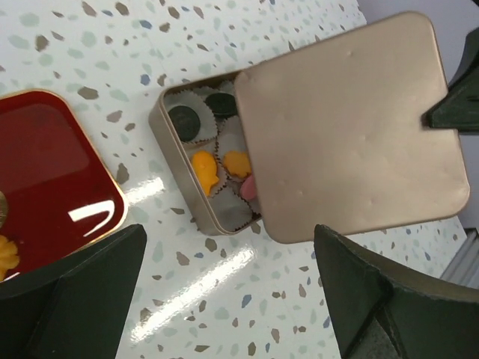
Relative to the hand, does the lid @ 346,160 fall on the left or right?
Right
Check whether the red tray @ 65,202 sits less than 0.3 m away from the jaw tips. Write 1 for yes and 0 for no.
1
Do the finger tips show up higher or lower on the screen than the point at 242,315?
Higher
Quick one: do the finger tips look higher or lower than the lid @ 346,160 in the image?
Lower
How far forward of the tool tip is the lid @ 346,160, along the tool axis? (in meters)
About 0.108 m
